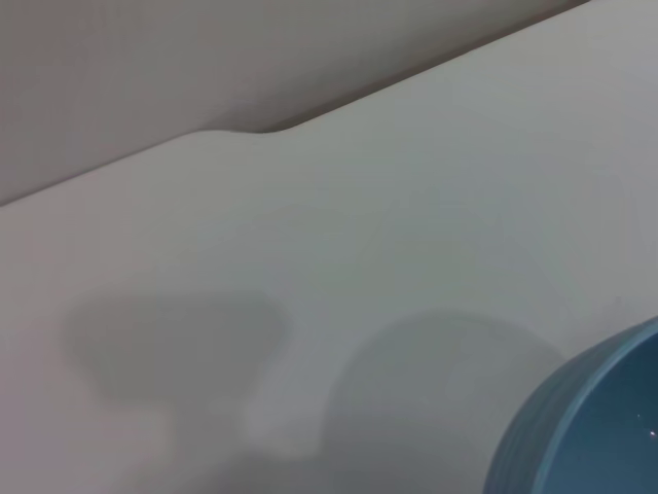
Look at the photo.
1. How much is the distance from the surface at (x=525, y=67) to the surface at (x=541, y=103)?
About 3.2 cm
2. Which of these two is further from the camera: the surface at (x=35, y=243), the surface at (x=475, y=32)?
The surface at (x=475, y=32)
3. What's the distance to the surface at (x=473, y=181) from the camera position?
About 37.6 cm
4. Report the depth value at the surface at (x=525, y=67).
About 42.8 cm
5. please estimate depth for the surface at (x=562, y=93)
About 42.0 cm
